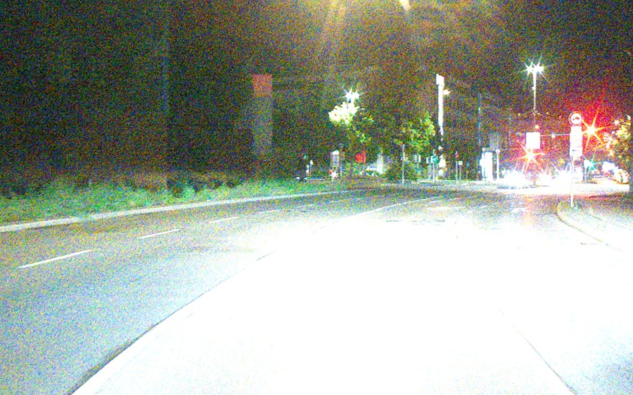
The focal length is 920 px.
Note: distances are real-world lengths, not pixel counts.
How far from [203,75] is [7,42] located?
23.8m

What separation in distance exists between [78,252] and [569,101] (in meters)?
26.9

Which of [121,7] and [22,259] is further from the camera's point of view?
[121,7]

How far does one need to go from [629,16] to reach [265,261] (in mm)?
57219

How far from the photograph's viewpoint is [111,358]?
24.3ft

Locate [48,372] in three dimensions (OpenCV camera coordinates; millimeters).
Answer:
(-2026, 1259, 6995)

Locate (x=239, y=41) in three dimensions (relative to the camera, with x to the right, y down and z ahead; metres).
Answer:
(-5.01, -9.64, 59.36)

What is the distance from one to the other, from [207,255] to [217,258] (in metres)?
0.56

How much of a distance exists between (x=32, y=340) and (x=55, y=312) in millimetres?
1669

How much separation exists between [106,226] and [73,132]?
729 inches

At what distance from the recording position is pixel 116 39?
36879 mm

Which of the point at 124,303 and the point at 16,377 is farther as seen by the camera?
the point at 124,303

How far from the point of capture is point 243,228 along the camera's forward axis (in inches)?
940

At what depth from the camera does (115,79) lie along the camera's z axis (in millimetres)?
39047

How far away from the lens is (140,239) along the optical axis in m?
19.1

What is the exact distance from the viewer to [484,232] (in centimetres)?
2373

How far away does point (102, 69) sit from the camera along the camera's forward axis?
35.2 meters

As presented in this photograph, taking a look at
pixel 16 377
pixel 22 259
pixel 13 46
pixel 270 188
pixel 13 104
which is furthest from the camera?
pixel 270 188

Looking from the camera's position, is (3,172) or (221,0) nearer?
(3,172)

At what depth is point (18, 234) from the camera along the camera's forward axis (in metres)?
20.4

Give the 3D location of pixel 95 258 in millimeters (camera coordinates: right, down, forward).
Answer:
(-3713, 976, 15487)

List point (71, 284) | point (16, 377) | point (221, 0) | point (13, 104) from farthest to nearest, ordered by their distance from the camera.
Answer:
point (221, 0)
point (13, 104)
point (71, 284)
point (16, 377)

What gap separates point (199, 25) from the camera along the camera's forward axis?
57.5 meters
